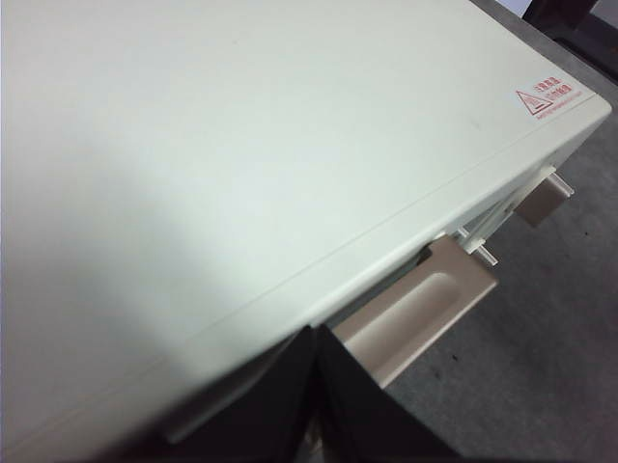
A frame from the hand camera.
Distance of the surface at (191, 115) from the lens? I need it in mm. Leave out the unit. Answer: 152
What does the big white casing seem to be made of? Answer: Painted metal
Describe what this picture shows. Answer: A close view from above of a white, box-shaped appliance with a red warning label near one corner and a brownish, shiny handle along its front, over a dark grey surface, with a blurry dark shape at the bottom.
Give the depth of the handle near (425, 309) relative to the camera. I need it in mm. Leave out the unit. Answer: 144
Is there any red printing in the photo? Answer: Yes, there is.
